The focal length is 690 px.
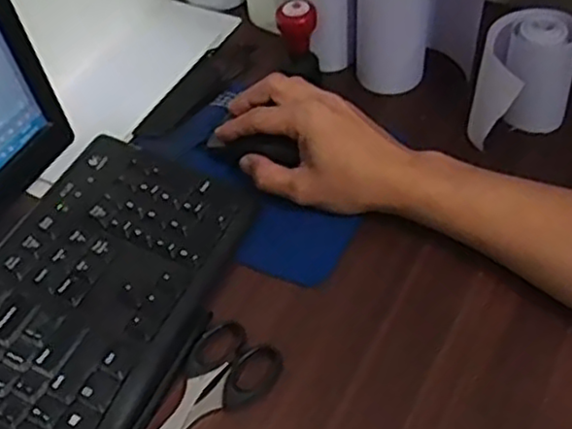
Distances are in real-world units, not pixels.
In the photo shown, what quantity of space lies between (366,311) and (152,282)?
150 millimetres

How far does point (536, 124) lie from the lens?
0.59 m

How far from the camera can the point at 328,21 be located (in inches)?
24.77

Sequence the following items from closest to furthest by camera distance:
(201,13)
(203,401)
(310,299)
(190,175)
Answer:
(203,401), (310,299), (190,175), (201,13)

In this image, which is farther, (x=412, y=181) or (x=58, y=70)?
(x=58, y=70)

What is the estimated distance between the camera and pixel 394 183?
1.634 feet

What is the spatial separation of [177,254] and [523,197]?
0.799ft

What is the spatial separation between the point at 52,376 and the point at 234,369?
4.53 inches

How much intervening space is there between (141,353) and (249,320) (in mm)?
77

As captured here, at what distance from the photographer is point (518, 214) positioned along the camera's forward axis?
1.525 ft

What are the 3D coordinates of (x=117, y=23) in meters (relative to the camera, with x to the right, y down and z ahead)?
(-0.161, -0.181, 0.671)

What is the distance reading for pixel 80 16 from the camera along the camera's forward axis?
2.126ft

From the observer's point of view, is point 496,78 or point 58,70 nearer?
point 496,78

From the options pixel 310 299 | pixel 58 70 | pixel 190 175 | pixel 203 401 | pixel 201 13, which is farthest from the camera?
pixel 201 13

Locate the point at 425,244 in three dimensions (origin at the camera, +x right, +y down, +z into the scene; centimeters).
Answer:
(10.2, 2.2, 50.5)

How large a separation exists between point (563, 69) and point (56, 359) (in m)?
0.44

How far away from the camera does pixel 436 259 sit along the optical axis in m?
0.49

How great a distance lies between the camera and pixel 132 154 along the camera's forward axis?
0.56 meters

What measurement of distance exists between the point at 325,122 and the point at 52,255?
218 mm

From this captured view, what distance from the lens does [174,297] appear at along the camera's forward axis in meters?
0.48

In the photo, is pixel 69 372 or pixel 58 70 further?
pixel 58 70

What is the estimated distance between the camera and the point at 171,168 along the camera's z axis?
0.55 m

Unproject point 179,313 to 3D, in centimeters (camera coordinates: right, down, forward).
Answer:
(-7.3, 6.8, 47.3)
